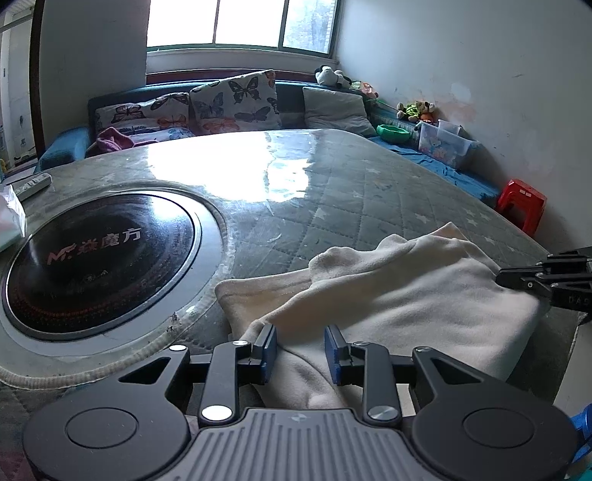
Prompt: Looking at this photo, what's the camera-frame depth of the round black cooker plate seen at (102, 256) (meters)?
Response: around 0.239 m

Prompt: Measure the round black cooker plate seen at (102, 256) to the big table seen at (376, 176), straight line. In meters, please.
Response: around 0.431 m

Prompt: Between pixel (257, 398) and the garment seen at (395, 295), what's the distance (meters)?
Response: around 0.125 m

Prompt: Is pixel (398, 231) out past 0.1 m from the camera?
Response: yes

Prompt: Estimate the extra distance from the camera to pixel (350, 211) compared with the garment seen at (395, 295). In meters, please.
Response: around 0.152 m

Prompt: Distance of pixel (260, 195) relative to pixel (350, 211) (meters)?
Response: around 0.117 m

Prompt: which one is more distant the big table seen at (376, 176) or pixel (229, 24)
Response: pixel (229, 24)

